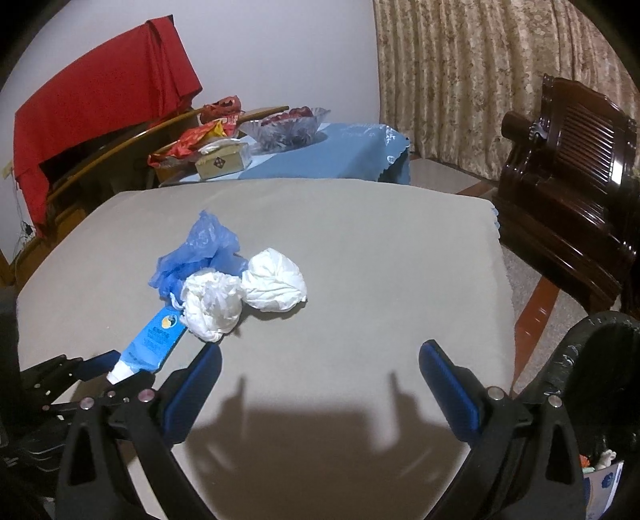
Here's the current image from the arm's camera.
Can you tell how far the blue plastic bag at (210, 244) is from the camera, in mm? The blue plastic bag at (210, 244) sits about 186 millimeters away.
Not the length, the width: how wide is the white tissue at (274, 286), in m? About 0.050 meters, judging by the image.
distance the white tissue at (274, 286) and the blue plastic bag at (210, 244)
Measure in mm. roughly 65 millimeters
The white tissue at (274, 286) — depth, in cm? Depth: 18.1 centimeters.
